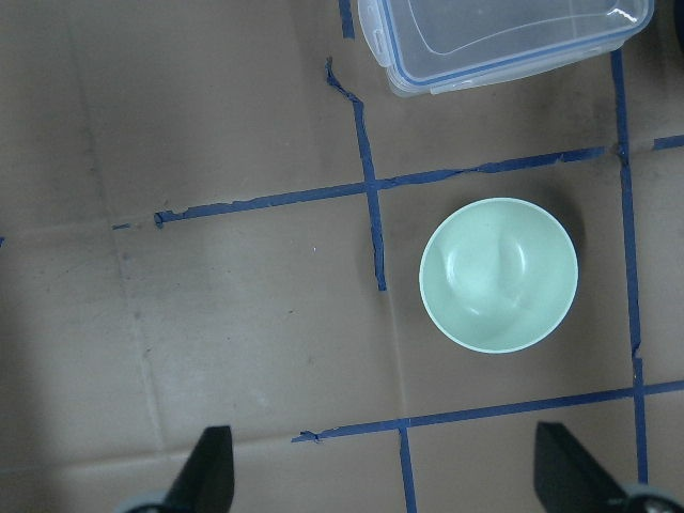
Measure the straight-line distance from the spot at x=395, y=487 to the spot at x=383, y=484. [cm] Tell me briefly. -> Taking depth into account, the spot at x=395, y=487 and the spot at x=383, y=484 are 1.4 cm apart.
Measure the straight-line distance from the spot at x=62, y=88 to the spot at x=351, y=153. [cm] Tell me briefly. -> Taking depth into account, the spot at x=62, y=88 and the spot at x=351, y=153 are 27.7 cm apart.
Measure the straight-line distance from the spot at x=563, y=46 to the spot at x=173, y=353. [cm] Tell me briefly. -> Taking depth into account, the spot at x=563, y=46 and the spot at x=173, y=353 are 44.1 cm apart.
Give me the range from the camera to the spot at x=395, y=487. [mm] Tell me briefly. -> From the lens, the spot at x=395, y=487 is about 508 mm away.
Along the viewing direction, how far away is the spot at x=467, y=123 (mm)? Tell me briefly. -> From where the picture was taken, the spot at x=467, y=123 is about 461 mm away.
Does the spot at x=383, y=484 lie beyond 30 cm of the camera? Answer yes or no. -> Yes
